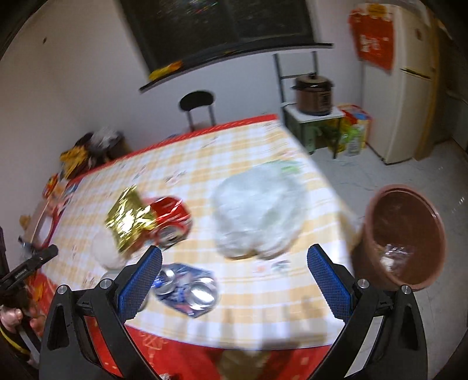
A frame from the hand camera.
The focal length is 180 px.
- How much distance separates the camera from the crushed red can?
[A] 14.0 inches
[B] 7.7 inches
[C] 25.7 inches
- A
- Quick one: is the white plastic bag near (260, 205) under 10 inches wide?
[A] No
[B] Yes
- B
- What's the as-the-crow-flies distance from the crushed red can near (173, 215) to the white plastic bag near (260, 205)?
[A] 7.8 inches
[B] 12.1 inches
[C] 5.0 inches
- A
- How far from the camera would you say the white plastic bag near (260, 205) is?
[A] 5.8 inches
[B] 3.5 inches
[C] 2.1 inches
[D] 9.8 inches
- D
